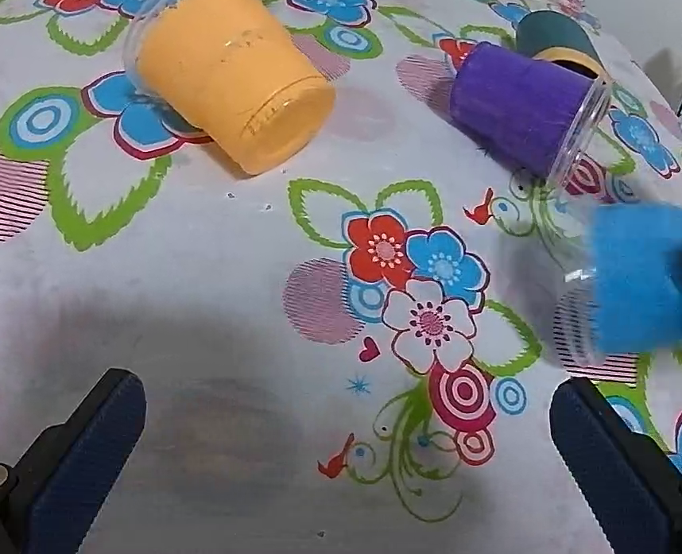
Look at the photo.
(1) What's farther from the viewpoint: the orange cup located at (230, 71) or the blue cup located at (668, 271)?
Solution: orange cup
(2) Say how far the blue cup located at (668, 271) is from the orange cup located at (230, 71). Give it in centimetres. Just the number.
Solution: 18.5
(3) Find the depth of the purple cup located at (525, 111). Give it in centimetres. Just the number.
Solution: 23.1
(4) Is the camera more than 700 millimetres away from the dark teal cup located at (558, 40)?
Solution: No
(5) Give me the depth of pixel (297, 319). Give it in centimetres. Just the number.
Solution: 18.5
